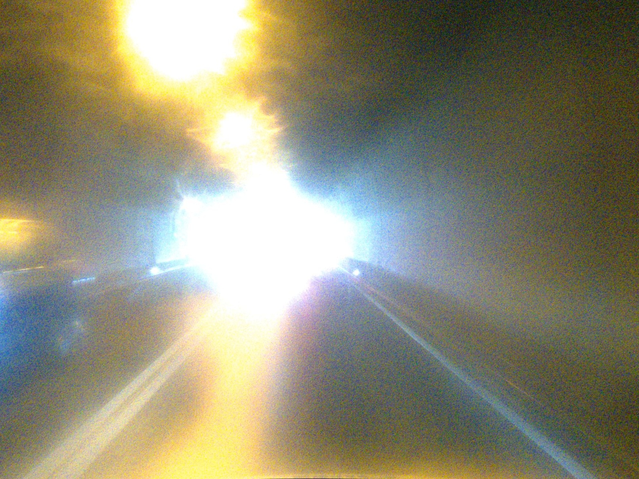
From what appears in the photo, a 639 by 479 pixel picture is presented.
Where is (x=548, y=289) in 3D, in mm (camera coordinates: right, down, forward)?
(3241, 684, 9184)

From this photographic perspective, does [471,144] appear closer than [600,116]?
No

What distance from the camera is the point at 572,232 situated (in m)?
8.74

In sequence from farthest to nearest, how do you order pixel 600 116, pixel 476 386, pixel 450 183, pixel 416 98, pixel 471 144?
pixel 416 98 > pixel 450 183 > pixel 471 144 > pixel 600 116 > pixel 476 386

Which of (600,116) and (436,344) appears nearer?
(600,116)

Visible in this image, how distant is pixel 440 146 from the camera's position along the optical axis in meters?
15.8

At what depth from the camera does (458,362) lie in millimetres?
8064

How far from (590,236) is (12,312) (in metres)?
6.60

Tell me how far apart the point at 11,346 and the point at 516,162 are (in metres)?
8.10

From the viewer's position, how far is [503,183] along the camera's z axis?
1148 centimetres

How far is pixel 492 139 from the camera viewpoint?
11.9 meters

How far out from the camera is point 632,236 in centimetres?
704

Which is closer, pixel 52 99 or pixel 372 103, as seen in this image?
pixel 52 99

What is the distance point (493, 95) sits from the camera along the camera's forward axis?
1124cm

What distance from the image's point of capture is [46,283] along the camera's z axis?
668 centimetres

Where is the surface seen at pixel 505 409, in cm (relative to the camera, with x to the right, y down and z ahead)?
(172, 150, 600)

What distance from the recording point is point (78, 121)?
18.0 metres

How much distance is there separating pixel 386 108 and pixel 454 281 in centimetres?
620

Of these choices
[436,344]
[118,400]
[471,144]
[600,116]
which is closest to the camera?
[118,400]

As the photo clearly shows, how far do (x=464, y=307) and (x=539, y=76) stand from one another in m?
4.74

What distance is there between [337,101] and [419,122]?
2.51 meters

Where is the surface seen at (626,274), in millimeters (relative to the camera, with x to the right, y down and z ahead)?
(3441, 376, 7290)

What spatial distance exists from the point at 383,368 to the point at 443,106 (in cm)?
834
